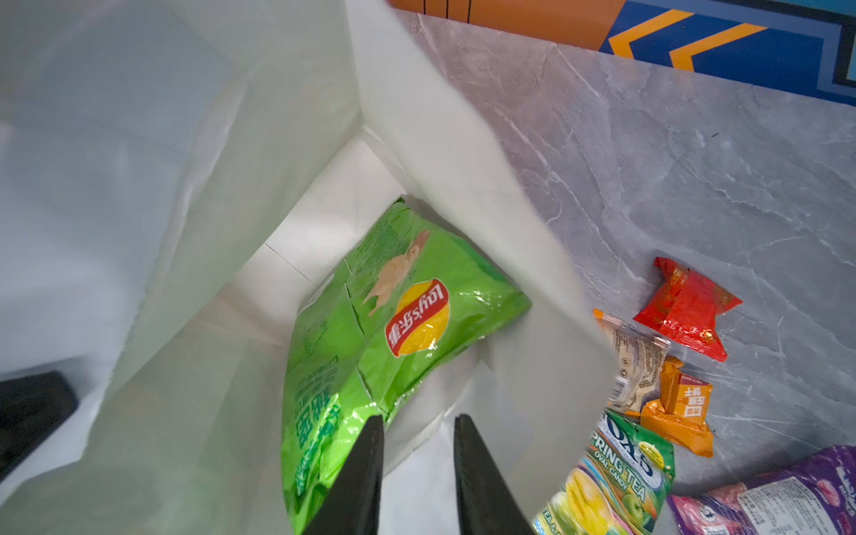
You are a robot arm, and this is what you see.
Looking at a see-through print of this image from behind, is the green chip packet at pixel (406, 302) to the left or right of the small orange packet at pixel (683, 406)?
right
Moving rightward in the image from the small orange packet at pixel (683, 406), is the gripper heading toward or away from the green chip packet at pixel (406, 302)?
away from
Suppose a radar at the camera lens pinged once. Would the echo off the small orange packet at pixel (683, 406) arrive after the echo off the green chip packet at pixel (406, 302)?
yes
